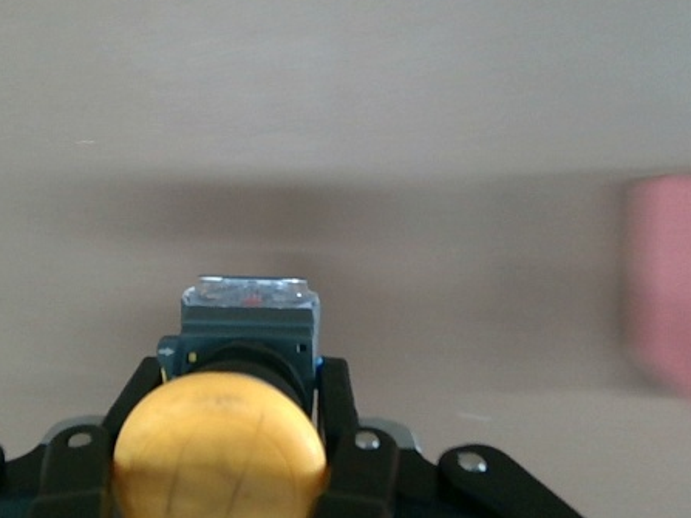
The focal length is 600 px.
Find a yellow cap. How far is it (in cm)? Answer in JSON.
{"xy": [217, 453], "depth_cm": 10.4}
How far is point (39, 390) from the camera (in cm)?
30.0
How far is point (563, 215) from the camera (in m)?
0.296
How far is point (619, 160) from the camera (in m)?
0.294
